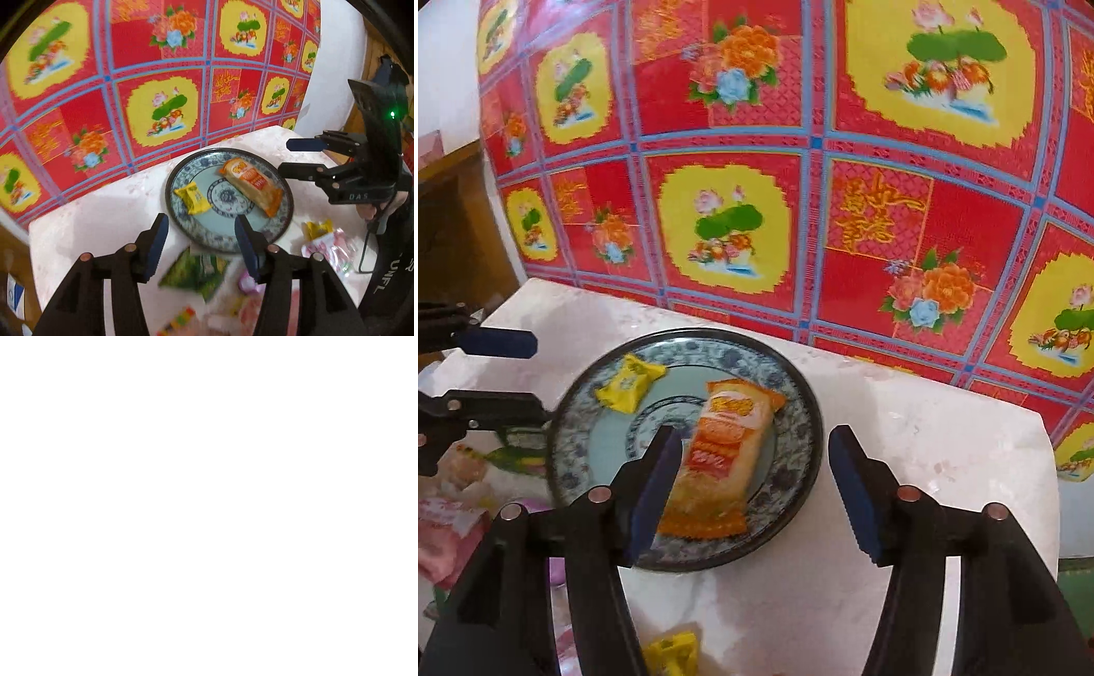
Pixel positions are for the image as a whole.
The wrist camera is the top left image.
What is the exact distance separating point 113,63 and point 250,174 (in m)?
0.230

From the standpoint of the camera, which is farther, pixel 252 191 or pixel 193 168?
pixel 193 168

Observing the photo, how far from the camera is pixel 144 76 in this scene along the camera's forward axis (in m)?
0.164

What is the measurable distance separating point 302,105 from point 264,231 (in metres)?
0.526

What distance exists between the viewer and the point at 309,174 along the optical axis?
0.132 metres

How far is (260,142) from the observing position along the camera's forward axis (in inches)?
12.23

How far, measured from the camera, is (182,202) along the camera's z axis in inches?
7.77

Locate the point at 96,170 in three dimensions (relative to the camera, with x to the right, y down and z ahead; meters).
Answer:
(-0.163, -0.010, 0.210)

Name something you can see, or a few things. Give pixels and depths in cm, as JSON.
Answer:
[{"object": "small yellow snack", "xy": [320, 228], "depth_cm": 16.3}, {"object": "long orange-wrapped packet", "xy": [252, 189], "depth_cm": 19.8}, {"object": "green packet", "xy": [197, 271], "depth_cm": 12.2}, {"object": "blue-and-white patterned plate", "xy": [181, 181], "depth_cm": 22.1}, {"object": "small yellow-wrapped snack", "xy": [193, 198], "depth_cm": 19.2}]

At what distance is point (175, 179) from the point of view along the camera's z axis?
0.706ft

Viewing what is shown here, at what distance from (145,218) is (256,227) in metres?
0.139

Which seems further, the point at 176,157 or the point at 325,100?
the point at 325,100

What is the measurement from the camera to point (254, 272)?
6.6cm

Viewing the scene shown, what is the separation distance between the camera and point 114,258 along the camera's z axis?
0.063 meters

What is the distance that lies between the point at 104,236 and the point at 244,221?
0.557ft

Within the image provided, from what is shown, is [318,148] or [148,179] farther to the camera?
[148,179]

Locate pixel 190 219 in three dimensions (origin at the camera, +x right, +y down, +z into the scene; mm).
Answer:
(-12, 52, 182)

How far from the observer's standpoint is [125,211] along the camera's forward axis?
192 millimetres
